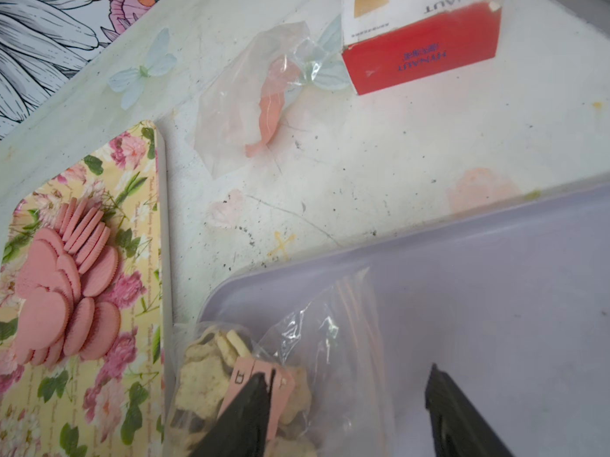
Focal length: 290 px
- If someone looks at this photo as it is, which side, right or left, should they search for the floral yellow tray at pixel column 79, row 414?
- Left.
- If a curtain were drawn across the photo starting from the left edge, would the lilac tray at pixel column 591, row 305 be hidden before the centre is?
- No.
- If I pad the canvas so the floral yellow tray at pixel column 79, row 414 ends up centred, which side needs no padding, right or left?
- Right.
